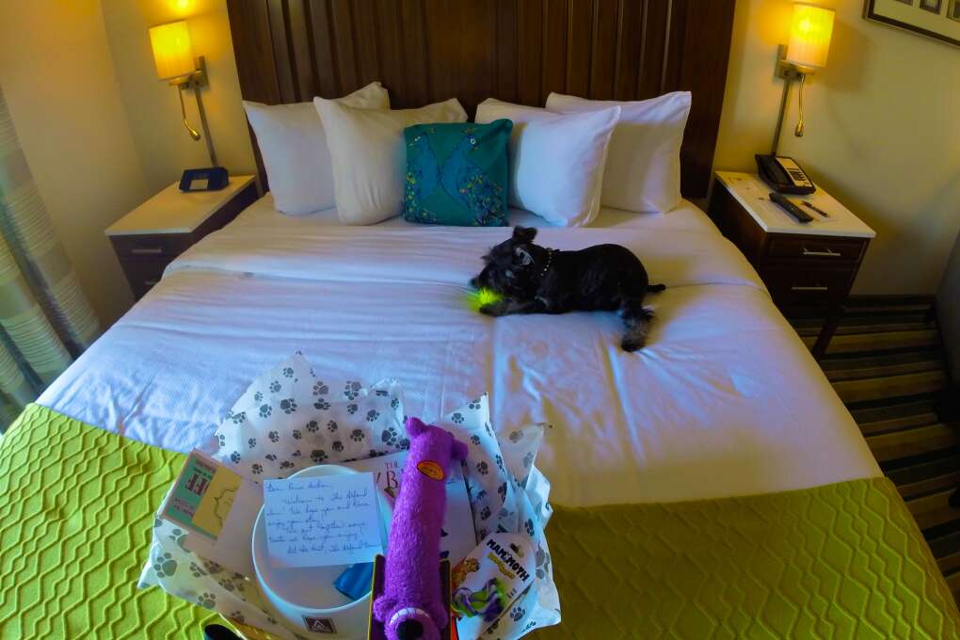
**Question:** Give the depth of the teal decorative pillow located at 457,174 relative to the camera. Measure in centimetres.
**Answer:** about 256.2 centimetres

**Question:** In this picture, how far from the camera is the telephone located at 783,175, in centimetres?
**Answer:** about 281.5 centimetres

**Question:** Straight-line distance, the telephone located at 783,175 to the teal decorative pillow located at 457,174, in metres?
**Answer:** about 1.308 metres

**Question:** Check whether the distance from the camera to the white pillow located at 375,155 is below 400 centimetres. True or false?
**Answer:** true

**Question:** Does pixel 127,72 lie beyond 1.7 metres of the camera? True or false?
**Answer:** true

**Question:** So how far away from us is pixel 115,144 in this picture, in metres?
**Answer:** about 3.110 metres

